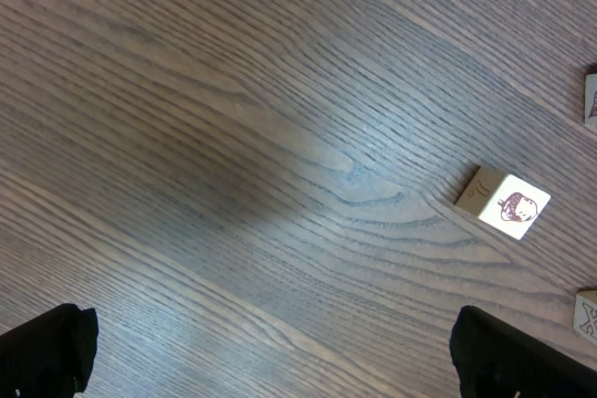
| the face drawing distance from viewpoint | 20.6 centimetres |
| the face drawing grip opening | 2.0 centimetres |
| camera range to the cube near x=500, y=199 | 20.6 centimetres |
